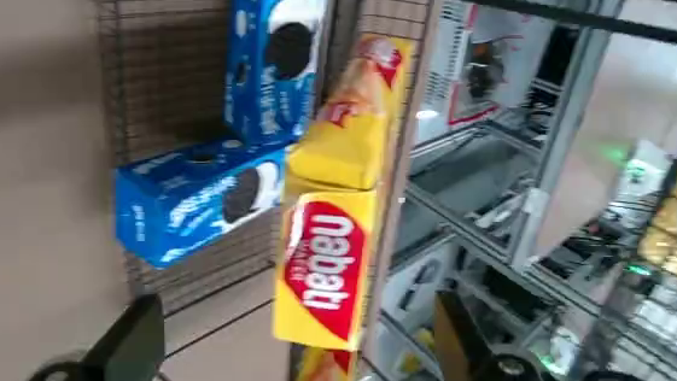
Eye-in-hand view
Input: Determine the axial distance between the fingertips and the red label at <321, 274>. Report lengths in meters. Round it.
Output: 0.02 meters
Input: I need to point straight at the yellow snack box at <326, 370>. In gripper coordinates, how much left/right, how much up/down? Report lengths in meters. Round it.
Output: right 0.01 meters / down 0.14 meters
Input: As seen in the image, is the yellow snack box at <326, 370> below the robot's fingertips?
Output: yes
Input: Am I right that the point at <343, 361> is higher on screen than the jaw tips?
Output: no
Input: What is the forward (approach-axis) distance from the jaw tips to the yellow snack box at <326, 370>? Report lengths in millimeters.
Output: 166 millimeters
